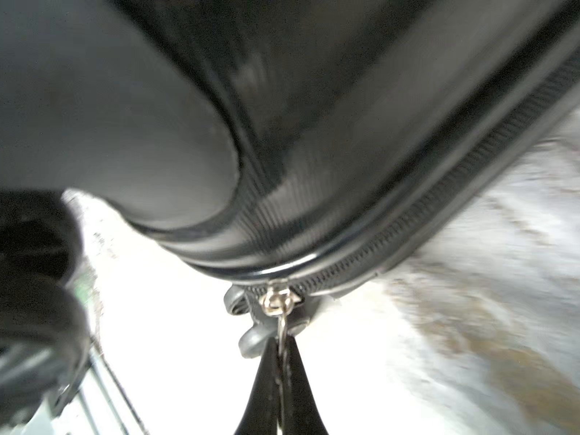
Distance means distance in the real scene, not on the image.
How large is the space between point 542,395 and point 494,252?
0.067 meters

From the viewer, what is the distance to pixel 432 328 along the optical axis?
15.2cm

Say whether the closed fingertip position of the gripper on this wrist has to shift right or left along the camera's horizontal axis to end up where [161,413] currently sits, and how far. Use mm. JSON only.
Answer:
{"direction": "left", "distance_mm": 118}

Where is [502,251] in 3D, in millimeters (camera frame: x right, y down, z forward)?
(126, 19, 147)

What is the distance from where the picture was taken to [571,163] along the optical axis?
145 millimetres

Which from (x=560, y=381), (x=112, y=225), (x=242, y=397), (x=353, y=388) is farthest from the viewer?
(x=112, y=225)

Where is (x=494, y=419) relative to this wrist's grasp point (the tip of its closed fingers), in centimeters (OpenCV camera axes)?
(10.7, 4.8, 3.4)

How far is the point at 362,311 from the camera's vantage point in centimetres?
17.2

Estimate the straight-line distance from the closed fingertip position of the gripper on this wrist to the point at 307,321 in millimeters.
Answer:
84

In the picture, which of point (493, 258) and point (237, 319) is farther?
point (237, 319)

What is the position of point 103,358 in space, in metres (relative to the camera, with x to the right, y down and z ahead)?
(-0.218, 0.153, 0.281)

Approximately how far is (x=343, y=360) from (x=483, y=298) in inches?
3.67

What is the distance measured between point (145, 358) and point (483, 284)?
0.994 ft

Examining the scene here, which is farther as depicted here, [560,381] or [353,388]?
[353,388]

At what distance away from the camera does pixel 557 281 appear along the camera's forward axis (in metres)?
0.134

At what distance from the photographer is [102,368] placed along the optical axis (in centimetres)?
27.6

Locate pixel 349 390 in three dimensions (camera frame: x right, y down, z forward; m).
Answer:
(0.039, 0.106, 0.162)

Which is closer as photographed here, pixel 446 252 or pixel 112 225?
pixel 446 252

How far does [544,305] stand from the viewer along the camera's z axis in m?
0.133

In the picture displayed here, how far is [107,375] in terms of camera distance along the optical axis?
270 mm

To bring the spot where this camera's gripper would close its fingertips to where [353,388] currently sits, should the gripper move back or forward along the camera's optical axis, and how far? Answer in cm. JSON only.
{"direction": "forward", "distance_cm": 6.6}

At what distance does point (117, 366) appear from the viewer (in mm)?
267

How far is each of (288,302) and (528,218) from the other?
0.493 ft

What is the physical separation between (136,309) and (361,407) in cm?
25.7

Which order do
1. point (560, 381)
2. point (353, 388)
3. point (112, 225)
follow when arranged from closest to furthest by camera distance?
point (560, 381) < point (353, 388) < point (112, 225)

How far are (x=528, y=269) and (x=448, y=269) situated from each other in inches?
1.50

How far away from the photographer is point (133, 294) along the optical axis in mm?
291
